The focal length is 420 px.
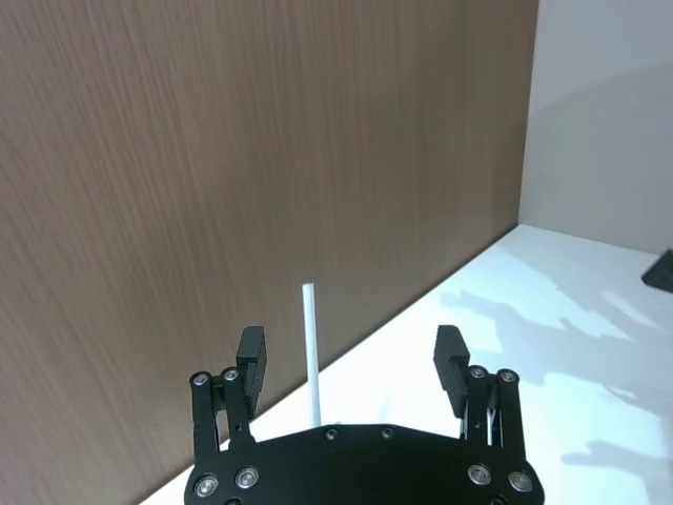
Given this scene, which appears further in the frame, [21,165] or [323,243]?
[323,243]

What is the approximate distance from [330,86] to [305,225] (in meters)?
0.128

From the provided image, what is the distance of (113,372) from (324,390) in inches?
7.87

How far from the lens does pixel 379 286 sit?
0.508 meters

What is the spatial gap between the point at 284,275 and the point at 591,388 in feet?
1.070

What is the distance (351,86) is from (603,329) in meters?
0.402

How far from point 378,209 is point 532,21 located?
38.5 cm

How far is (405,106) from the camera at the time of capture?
1.472 feet

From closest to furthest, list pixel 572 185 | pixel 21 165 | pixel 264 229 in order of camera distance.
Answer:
pixel 21 165, pixel 264 229, pixel 572 185

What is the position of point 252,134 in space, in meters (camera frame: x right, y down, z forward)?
(-0.066, -0.096, 0.329)

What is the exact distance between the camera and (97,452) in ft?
1.014

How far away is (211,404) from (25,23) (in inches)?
8.95

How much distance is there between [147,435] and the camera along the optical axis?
0.337m

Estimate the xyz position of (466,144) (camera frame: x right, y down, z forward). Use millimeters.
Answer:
(176, -148, 555)

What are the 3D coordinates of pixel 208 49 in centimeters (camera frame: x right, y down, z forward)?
(-8.9, -14.3, 28.7)

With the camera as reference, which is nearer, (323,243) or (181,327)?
(181,327)

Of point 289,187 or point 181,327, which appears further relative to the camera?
point 289,187

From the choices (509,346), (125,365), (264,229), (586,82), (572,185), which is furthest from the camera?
(572,185)

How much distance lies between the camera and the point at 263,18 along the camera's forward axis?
0.309 metres

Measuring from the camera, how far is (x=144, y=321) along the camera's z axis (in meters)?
0.308

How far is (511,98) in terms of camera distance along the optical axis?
0.605 metres

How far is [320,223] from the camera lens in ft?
1.342

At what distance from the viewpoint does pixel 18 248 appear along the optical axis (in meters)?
0.241
